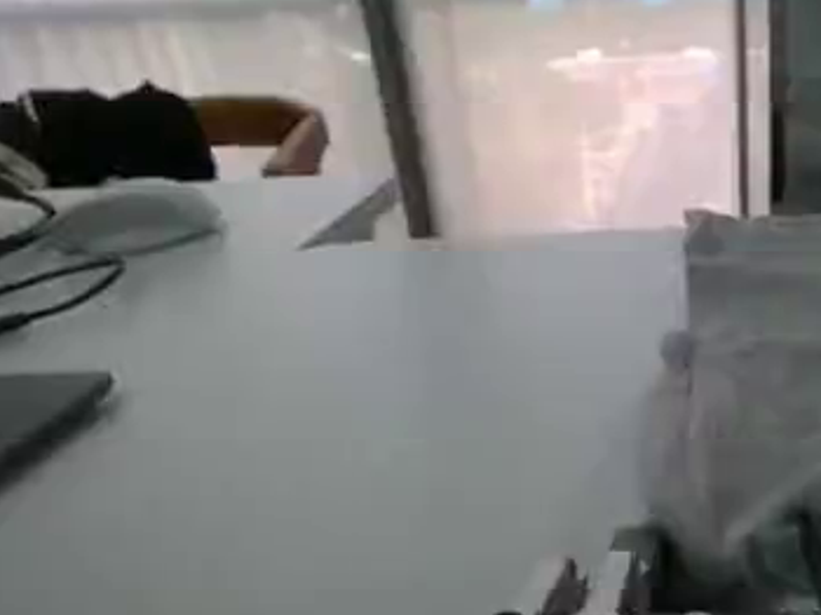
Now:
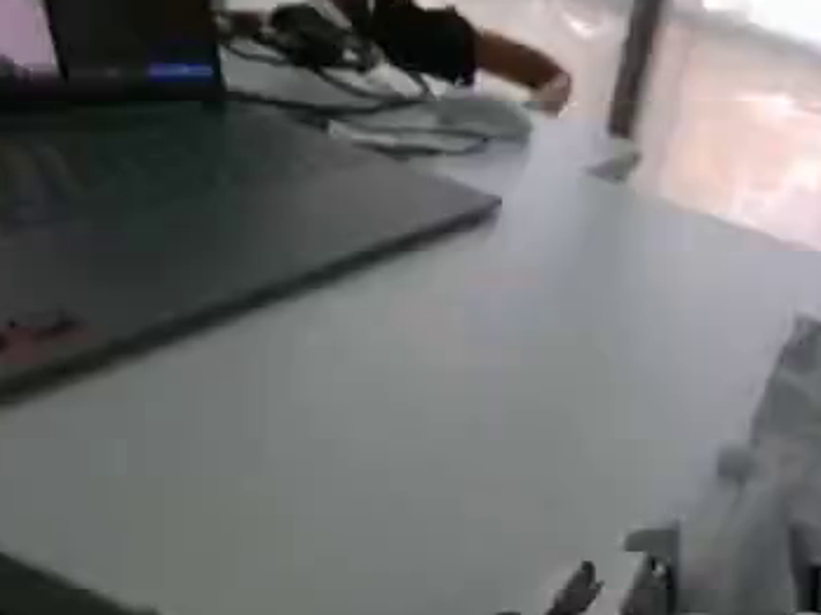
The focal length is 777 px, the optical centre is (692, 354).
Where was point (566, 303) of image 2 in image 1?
[227, 559]
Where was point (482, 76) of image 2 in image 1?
[216, 150]
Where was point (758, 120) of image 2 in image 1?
[556, 80]
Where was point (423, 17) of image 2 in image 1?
[114, 107]
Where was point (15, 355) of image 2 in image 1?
out of view
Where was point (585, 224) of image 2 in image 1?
[294, 341]
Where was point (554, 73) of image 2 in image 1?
[297, 117]
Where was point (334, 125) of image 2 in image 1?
out of view
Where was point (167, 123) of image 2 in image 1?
out of view
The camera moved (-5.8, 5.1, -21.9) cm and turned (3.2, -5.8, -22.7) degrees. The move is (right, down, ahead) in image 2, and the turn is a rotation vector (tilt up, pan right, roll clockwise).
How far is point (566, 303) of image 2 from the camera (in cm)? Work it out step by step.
Match in image 1: (227, 559)
Lens distortion: small
Without the rotation = (227, 559) rotated by (-3.2, 5.8, 22.7) degrees = (275, 419)
Parallax in x = 275 - 566 = -291 px
Pixels from centre = 275 - 692 = -417 px
Depth = (focal length * move right - pixels from centre * move ahead) / parallax = (777 * (-5.8) - (-417) * (-21.9)) / (-291) = (-4506.6 - 9132.3) / (-291) = -13638.9 / (-291) = 46.9 cm
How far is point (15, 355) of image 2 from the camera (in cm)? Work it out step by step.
Match in image 1: out of view, so can't triangulate
Depth ≈ 27.9 cm
